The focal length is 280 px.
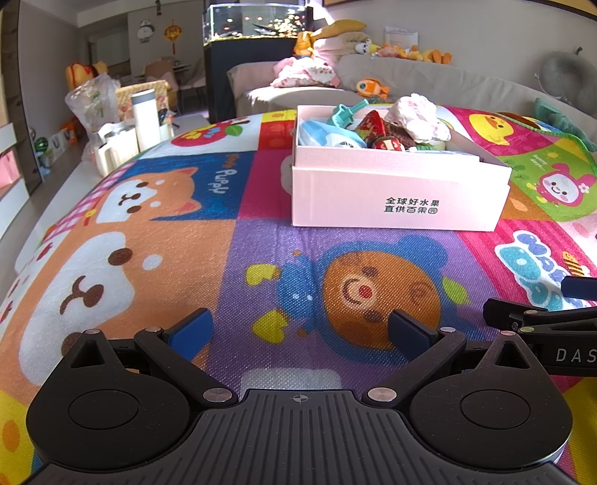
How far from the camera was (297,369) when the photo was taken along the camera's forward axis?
0.132 m

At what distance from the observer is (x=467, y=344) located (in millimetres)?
83

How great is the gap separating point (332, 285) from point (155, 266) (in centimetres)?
12.9

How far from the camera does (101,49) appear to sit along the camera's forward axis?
3.387 metres

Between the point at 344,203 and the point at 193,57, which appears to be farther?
the point at 193,57

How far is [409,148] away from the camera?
0.891 ft

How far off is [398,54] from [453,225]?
165.0cm

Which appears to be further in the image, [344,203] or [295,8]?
[295,8]

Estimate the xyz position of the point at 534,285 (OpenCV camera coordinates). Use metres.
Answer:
(0.196, 0.033, 0.171)

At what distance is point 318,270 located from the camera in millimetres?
192

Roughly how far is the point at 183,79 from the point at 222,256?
4.459m

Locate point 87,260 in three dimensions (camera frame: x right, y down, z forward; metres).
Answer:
(-0.182, 0.012, 0.189)

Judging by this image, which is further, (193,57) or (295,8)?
(193,57)

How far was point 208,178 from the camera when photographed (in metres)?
0.311

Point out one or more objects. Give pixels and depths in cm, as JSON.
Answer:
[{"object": "white bottle", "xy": [146, 119], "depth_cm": 57.3}, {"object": "plastic bag", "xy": [93, 100], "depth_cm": 63.2}, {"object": "white-pink cloth", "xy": [417, 115], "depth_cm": 26.8}, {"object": "pink cardboard box", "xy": [395, 194], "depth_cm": 20.8}, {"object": "fish tank", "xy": [258, 22], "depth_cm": 187.7}, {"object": "beige sofa", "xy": [428, 78], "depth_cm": 112.2}]

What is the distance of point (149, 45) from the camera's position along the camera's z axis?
12.431 ft

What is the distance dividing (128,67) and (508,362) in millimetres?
6289

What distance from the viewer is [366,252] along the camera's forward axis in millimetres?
207
